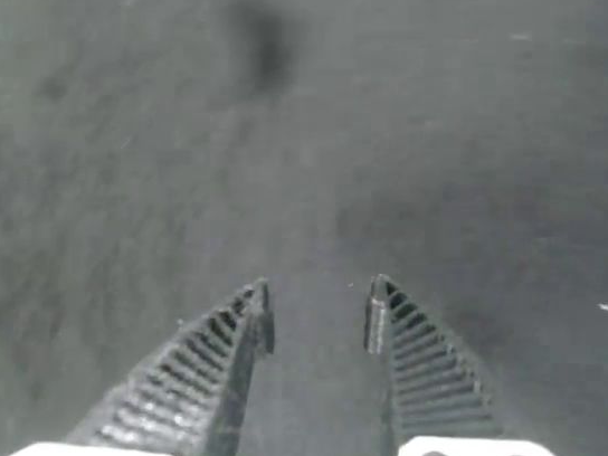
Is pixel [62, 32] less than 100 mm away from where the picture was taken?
No
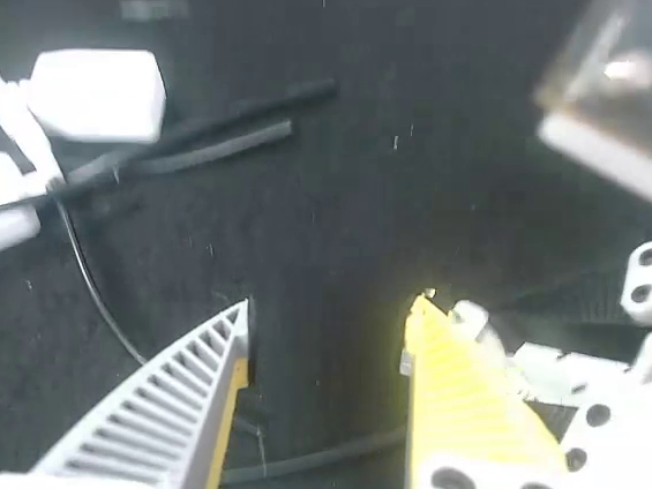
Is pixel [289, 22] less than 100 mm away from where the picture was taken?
No
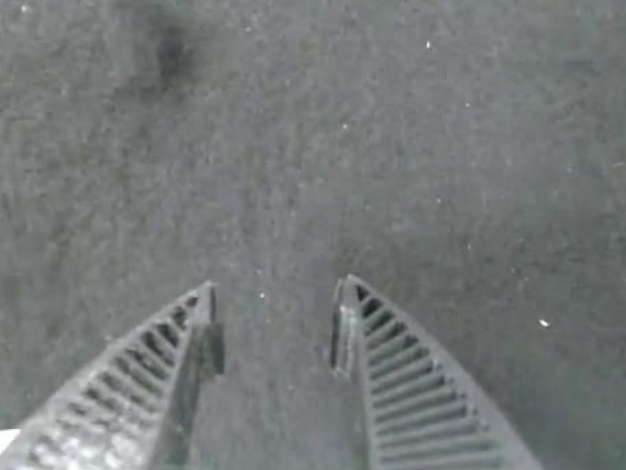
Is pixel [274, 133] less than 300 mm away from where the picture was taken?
Yes
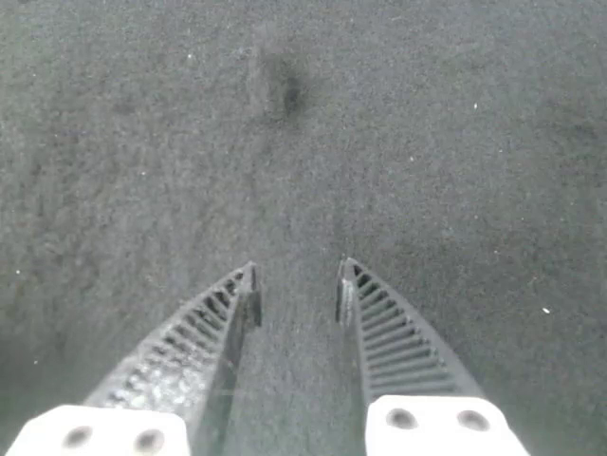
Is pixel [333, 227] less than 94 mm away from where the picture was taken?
No
